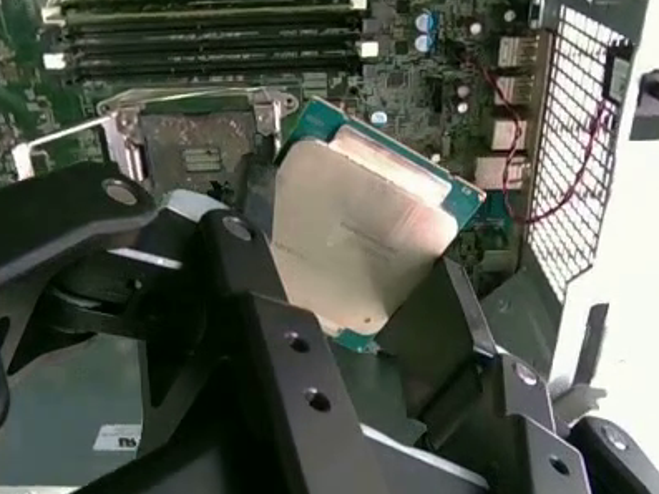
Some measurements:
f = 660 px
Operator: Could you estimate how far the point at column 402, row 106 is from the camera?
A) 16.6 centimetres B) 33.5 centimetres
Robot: B
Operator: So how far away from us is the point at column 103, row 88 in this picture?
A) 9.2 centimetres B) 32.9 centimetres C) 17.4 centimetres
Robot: B
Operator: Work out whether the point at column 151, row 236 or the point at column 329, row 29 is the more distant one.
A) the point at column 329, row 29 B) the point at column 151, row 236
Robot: A
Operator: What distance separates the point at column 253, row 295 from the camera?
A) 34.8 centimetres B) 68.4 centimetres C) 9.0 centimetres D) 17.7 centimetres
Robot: C
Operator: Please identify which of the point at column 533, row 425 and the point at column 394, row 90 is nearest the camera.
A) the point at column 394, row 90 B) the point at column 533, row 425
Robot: B
